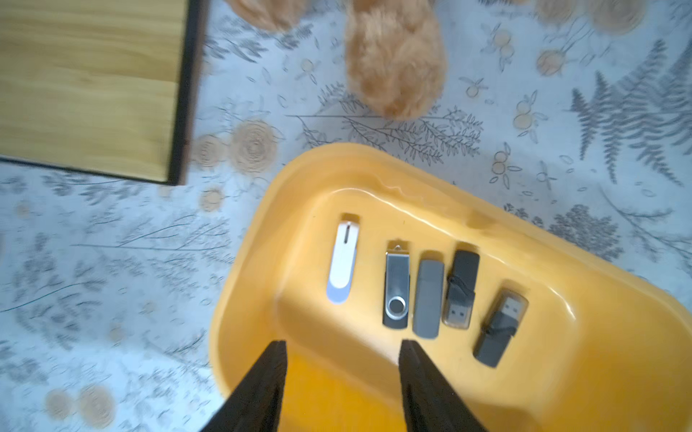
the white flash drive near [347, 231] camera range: 18 cm.
